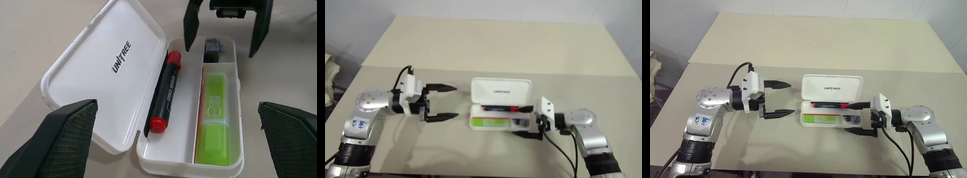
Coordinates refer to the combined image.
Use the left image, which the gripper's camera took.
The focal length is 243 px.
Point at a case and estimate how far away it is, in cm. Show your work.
Position in the image: (121, 147)
Edges: (67, 48), (241, 130)
Size in pixels = sqrt((241 - 67)^2 + (130 - 48)^2) = 192 px
Real size: about 15.8 cm
Distance = focal length * real size / size in pixels = 243 * 15.8 / 192 = 20.0 cm
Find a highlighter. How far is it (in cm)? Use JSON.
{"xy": [214, 119], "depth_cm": 21.9}
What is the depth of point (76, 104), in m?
0.094
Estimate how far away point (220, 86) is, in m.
0.253
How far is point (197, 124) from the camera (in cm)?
21.9
